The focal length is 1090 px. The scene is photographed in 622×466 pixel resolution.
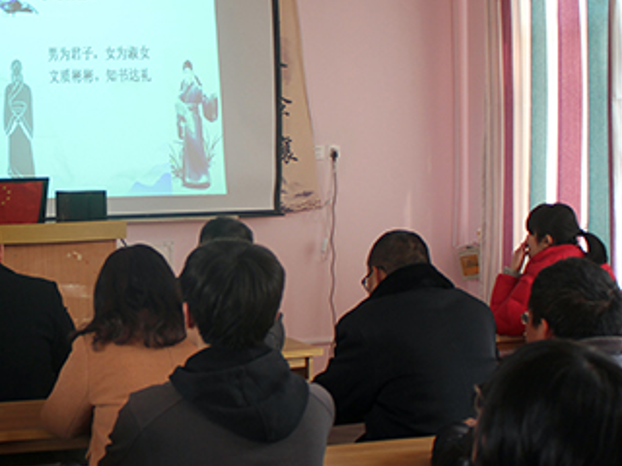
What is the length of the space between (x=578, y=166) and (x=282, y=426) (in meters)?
4.55

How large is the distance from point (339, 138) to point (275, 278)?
4603 mm

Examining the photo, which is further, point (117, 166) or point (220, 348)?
point (117, 166)

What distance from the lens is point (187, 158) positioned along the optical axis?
6230 millimetres

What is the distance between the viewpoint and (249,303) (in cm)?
211

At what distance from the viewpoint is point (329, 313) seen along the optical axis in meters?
6.74

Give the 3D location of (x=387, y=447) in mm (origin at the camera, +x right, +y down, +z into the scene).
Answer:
(188, 546, 2861)

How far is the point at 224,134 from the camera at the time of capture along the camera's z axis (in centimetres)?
634

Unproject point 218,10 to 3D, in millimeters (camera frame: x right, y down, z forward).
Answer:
(-535, -1292, 6278)

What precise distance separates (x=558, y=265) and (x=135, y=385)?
1.06 m

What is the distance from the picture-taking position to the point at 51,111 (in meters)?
5.82

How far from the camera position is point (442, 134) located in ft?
23.4

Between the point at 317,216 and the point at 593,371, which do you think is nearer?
the point at 593,371

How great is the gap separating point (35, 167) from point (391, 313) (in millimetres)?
3186

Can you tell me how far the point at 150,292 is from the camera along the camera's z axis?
8.80 ft

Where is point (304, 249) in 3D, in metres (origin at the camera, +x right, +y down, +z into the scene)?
(-0.05, 0.10, 6.65)

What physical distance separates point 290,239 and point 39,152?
1.64 m

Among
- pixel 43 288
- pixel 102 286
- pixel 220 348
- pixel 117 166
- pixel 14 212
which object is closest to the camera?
pixel 220 348

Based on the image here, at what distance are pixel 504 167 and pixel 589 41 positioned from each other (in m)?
0.95

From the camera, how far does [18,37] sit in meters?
5.73

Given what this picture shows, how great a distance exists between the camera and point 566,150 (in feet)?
20.7

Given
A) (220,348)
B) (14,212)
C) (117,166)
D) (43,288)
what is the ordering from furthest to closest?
(117,166)
(14,212)
(43,288)
(220,348)

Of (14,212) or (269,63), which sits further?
(269,63)
